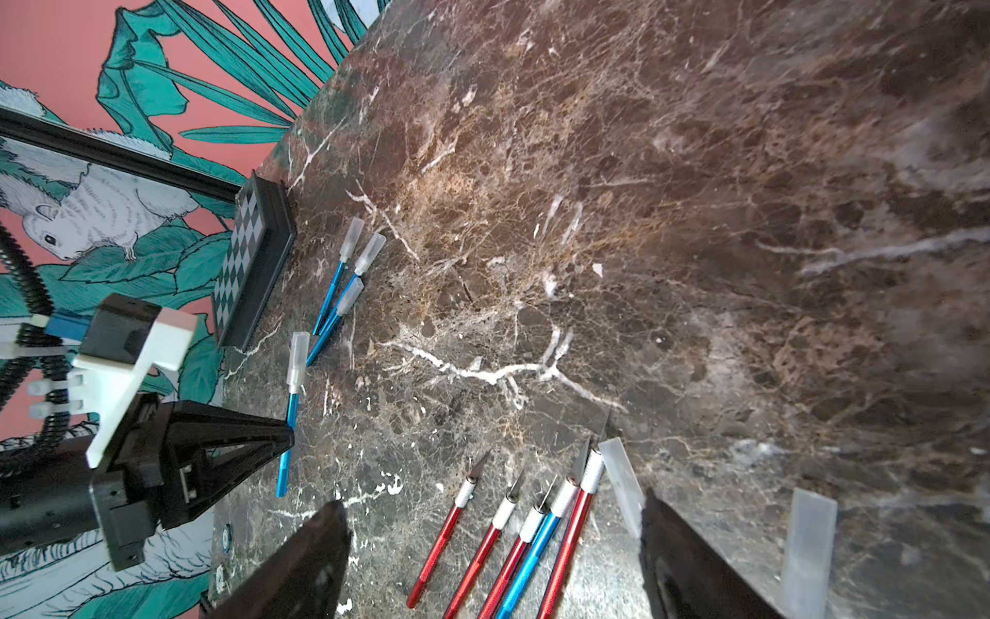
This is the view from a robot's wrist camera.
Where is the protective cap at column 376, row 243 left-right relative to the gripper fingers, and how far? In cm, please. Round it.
left by 11
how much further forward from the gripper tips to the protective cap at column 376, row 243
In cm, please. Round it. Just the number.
26
